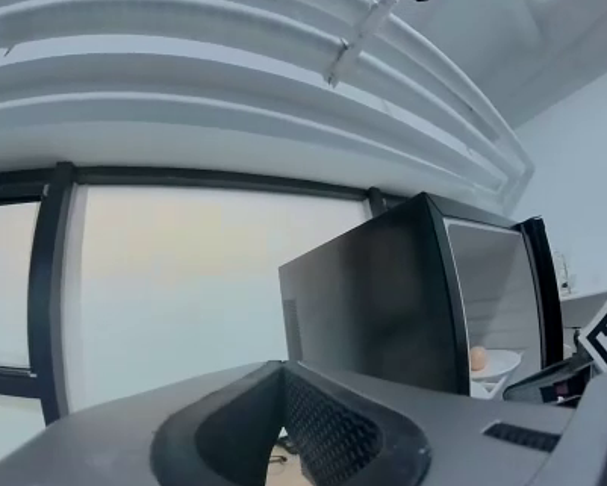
1. For this image, determine the depth of the spot at 409,53. Roughly is fine. Reply in plain English.
Seen from the camera, the spot at 409,53 lies at a depth of 76 centimeters.
2. At what distance from the camera does the spot at 258,90 appear? Roughly is fine. Reply in plain English.
Looking through the camera, the spot at 258,90 is about 86 centimeters away.
3. How far is it from the spot at 239,176 over to the spot at 409,53? Roughly is fine. Reply in plain English.
Taking depth into account, the spot at 239,176 and the spot at 409,53 are 92 centimeters apart.
4. Which is further off, the spot at 348,285 or the spot at 108,200? Reply in plain English.
Between the spot at 108,200 and the spot at 348,285, the one that lies farther from the camera is the spot at 108,200.
5. Determine whether the spot at 239,176 is positioned farther from the camera than the spot at 108,318. Yes or no?
yes
6. distance from camera to the spot at 423,267? Roughly is fine. Reply in plain English.
In camera coordinates, the spot at 423,267 has a depth of 19 centimeters.
7. From the spot at 348,285, how far is the spot at 258,90? Roughly is fine. Reply in plain English.
The distance of the spot at 348,285 from the spot at 258,90 is about 94 centimeters.
